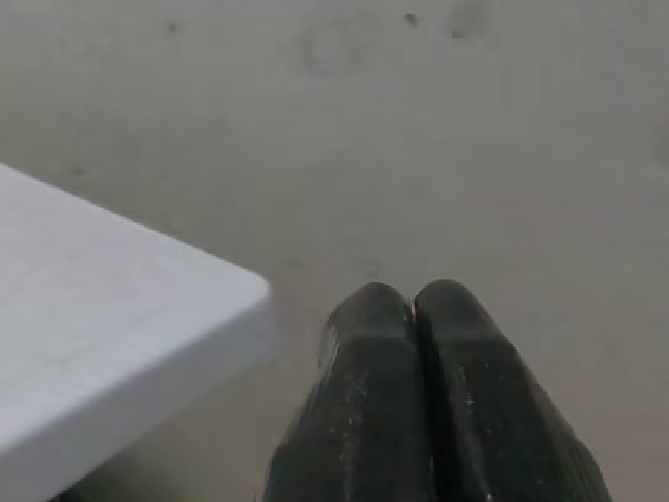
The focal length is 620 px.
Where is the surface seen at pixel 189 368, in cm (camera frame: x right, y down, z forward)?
(-7.3, 5.9, 31.0)

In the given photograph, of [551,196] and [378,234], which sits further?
[378,234]

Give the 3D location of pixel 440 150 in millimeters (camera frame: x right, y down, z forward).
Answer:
(73, -70, 438)

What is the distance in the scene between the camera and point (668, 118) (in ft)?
1.109

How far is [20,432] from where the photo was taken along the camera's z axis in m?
0.255

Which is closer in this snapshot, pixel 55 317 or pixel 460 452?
pixel 460 452

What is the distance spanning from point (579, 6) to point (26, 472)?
14.23 inches

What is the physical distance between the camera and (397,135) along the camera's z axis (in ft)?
1.498

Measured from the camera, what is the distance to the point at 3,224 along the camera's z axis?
44.7 centimetres

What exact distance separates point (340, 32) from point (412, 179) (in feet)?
0.389

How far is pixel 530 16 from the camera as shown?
37.1 cm

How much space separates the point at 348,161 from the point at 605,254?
0.205m

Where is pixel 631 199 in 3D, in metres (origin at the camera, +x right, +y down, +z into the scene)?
(0.176, -0.030, 0.364)

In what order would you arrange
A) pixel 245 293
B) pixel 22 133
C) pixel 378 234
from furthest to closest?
1. pixel 22 133
2. pixel 378 234
3. pixel 245 293

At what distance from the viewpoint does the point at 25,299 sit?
13.94 inches

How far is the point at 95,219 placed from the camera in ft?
1.482

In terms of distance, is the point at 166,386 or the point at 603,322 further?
the point at 603,322

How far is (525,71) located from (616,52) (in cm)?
5.4

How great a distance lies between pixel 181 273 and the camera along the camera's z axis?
15.02 inches

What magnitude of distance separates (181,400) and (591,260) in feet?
0.863

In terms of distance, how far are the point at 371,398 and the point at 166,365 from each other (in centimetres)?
25.3

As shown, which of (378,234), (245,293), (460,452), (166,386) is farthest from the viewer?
(378,234)

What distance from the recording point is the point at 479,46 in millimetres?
397
